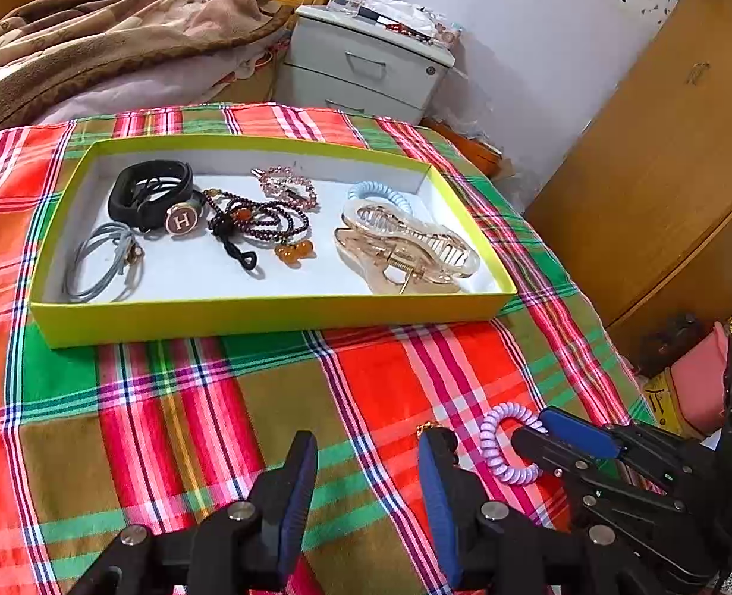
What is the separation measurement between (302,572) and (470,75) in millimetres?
1428

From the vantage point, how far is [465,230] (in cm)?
27.7

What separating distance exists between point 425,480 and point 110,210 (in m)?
0.218

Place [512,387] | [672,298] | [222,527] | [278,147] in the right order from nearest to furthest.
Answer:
[222,527] → [512,387] → [278,147] → [672,298]

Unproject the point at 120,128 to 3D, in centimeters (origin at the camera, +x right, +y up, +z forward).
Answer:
(-22.0, 16.3, 25.3)

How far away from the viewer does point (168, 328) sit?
0.150 meters

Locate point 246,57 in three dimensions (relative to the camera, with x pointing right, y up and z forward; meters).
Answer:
(-0.262, 0.550, 0.663)

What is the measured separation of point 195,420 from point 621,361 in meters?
0.377

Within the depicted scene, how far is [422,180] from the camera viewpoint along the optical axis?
1.053 feet

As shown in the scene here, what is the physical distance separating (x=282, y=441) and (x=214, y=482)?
36 mm

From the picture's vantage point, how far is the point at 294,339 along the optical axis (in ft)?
0.608

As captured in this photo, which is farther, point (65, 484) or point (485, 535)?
point (65, 484)

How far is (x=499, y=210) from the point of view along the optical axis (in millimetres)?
375

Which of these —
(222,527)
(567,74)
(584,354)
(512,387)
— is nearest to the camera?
(222,527)

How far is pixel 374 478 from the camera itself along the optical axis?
153 millimetres

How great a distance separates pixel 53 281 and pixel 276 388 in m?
0.131

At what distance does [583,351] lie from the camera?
28.4cm

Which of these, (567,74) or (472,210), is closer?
(472,210)

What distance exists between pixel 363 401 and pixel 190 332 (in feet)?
0.299

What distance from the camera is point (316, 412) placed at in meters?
0.162

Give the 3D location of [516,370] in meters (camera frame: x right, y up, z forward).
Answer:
(0.104, -0.048, 0.233)

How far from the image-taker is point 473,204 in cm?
36.3

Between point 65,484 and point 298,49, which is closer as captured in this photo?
point 65,484
